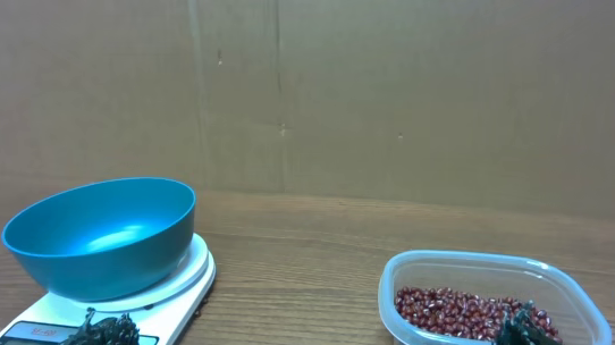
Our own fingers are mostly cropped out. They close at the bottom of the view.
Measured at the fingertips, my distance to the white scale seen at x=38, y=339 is 33.8 centimetres.
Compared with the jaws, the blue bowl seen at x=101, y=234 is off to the left.
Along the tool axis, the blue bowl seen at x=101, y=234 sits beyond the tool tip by 29.1 centimetres.
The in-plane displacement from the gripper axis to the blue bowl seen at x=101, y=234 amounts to 24.9 centimetres left and 13.5 centimetres down.
